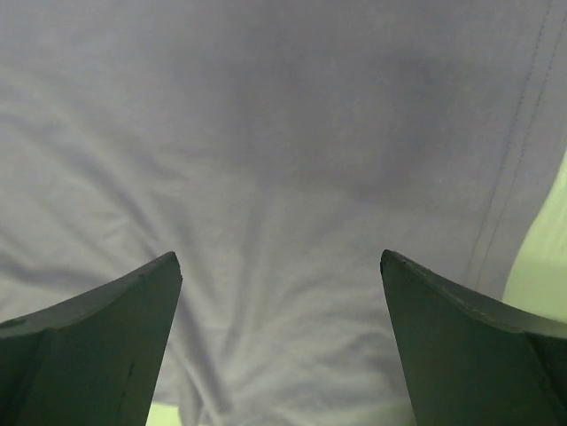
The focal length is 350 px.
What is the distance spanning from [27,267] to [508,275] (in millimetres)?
329

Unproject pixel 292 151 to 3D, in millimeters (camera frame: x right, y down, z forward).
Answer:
(6, -36, 189)

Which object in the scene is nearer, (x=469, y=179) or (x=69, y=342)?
(x=69, y=342)

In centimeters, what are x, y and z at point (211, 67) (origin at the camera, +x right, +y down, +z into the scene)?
(-3.7, -7.8, 18.1)

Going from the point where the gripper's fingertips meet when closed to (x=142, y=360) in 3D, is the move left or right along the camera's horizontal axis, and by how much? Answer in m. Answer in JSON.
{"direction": "left", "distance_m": 0.043}

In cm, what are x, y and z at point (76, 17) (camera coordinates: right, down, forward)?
(-11.1, -10.7, 18.6)

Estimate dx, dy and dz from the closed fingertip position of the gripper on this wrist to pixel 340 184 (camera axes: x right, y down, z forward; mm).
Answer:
(33, -36, 40)

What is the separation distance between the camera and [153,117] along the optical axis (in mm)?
198

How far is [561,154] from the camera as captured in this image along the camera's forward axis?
163mm

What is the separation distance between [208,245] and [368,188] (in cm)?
10.6

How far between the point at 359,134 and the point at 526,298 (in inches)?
5.10

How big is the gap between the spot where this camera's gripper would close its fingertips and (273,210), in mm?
59

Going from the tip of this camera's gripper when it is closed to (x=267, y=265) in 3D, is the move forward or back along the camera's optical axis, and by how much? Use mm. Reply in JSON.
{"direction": "forward", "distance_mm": 69}

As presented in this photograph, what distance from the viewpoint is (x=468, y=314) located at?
0.264 feet

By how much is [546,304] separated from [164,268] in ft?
0.66

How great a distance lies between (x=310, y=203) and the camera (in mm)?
197

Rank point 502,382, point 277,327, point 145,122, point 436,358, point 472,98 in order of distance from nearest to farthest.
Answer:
point 502,382, point 436,358, point 472,98, point 145,122, point 277,327

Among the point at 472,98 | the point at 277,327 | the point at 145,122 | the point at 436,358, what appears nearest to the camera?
the point at 436,358

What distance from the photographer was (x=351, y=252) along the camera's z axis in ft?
0.66

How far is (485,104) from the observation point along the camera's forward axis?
0.16 meters

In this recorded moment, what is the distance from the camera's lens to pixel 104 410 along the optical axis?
8.7 cm

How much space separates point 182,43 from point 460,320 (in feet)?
0.58

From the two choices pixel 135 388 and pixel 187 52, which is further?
pixel 187 52

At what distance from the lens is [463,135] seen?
168 millimetres

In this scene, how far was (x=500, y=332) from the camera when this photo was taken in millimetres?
68

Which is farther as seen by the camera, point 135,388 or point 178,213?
point 178,213

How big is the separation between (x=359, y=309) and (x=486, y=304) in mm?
135
